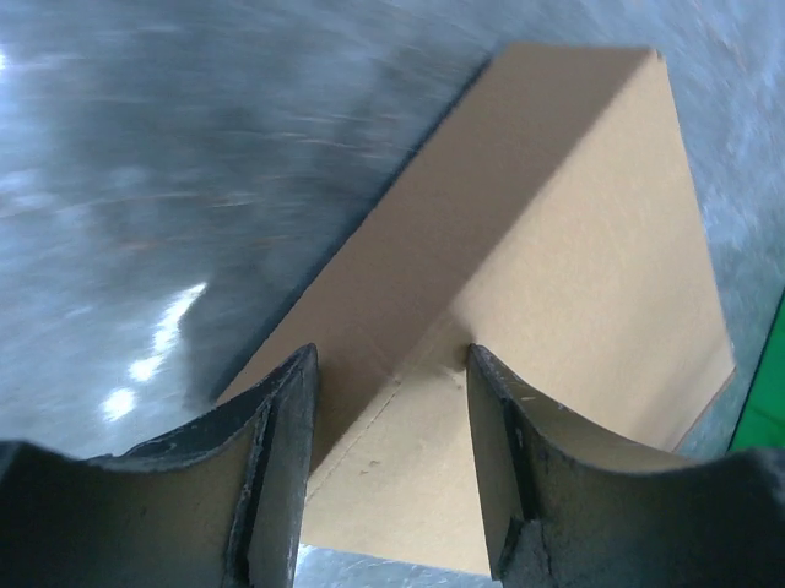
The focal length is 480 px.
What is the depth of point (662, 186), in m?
0.175
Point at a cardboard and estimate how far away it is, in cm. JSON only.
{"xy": [537, 235], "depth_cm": 14.3}
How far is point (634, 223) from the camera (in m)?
0.173
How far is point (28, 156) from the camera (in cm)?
12.7
